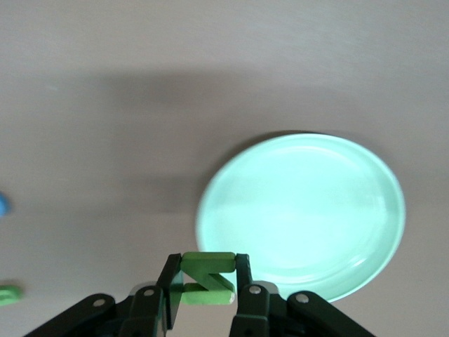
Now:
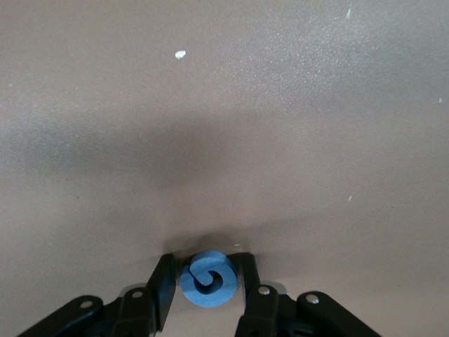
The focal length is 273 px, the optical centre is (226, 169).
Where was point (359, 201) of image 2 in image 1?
[65, 180]
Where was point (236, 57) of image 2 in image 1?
out of view
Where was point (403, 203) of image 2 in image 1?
[89, 187]
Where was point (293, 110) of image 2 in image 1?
[24, 127]
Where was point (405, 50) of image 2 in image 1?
[79, 109]
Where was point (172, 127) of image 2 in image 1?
out of view
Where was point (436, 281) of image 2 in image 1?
[114, 232]
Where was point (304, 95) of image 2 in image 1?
[29, 120]
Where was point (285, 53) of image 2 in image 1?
[16, 97]
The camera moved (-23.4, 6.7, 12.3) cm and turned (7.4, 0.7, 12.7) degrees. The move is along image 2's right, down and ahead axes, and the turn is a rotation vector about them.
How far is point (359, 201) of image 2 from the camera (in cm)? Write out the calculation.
Match in image 1: (65, 180)
Lens distortion: small
Corrected for the turn = (65, 180) rotated by (-7.4, -0.7, -12.7) degrees = (67, 252)
Shift in x = 67 - 359 = -292 px
Pixels from centre = 67 - 226 = -159 px
Depth = (focal length * move right - pixels from centre * move ahead) / shift = (273 * (-23.4) - (-159) * 12.3) / (-292) = (-6388.2 - (-1955.7)) / (-292) = -4432.5 / (-292) = 15.2 cm
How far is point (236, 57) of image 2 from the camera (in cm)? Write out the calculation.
Match in image 1: out of view, so can't triangulate
Depth ≈ 12.9 cm
